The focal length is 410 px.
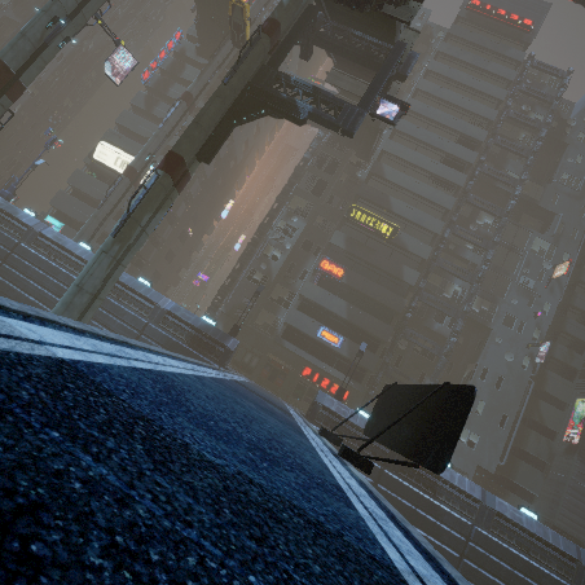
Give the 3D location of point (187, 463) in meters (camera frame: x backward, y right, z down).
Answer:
(-2.43, -0.61, 0.96)

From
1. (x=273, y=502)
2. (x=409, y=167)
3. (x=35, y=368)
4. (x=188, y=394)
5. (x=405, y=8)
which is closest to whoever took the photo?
(x=35, y=368)

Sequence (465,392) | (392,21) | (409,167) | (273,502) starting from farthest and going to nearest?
(409,167)
(392,21)
(465,392)
(273,502)

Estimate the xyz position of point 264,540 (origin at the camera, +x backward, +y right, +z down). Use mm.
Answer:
(-2063, -140, 1135)

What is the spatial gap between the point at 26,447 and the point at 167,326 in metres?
29.2

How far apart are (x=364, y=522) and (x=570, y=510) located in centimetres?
4395

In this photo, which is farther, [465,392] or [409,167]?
[409,167]

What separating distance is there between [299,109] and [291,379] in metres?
27.4

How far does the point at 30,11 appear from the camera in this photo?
50.5 metres

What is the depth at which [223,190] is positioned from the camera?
181 ft

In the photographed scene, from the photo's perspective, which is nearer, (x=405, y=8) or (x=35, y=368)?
(x=35, y=368)

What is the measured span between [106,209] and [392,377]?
29420 millimetres

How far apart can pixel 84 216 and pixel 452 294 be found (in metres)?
39.2

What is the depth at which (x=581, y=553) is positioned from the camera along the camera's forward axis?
2867 centimetres

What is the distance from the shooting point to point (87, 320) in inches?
708

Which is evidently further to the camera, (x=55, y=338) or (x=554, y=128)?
(x=554, y=128)

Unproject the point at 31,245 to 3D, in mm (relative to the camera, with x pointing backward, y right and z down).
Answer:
(-29915, -19941, -3627)

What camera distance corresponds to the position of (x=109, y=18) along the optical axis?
54.2 metres

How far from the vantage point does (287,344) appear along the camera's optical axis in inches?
1522

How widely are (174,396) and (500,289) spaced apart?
149 feet

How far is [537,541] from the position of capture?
28.0 meters

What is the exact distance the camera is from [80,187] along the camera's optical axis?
141 ft

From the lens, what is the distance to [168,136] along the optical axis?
1421 inches
